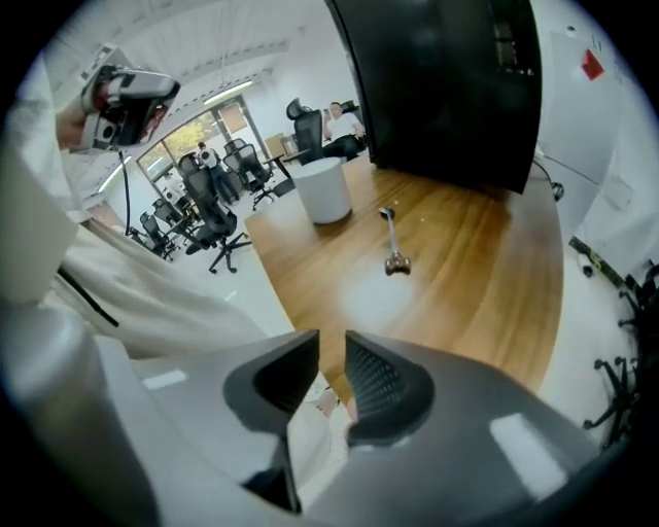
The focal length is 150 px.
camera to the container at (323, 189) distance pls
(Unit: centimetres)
22.2 cm
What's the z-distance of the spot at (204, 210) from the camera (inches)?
43.6 in
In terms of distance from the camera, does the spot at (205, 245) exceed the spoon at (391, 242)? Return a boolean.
true
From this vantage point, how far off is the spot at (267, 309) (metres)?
1.094 m
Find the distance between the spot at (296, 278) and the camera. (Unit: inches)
8.2 in
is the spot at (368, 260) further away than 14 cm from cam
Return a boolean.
true
